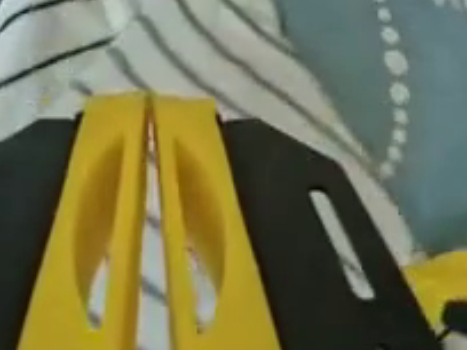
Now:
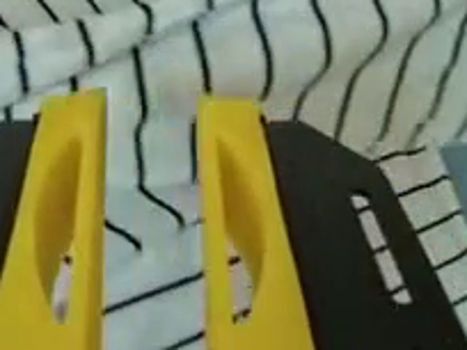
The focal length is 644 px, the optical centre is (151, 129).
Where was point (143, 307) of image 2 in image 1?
out of view
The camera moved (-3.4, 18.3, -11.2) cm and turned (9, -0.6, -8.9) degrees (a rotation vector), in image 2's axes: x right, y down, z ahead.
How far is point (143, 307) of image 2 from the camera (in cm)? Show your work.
Same point in image 1: out of view, so can't triangulate
Depth by eye ≈ 27.3 cm
